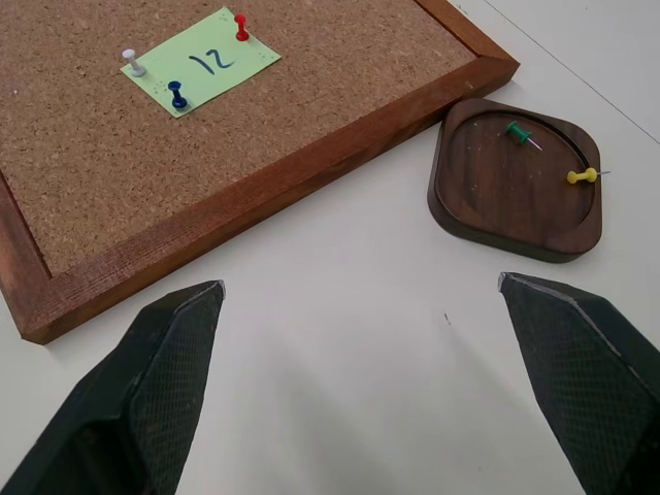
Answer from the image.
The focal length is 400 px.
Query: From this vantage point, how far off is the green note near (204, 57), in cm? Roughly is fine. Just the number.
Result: 23
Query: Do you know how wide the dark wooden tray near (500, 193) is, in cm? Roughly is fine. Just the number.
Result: 9
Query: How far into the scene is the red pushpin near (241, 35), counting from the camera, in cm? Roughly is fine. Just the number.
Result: 23
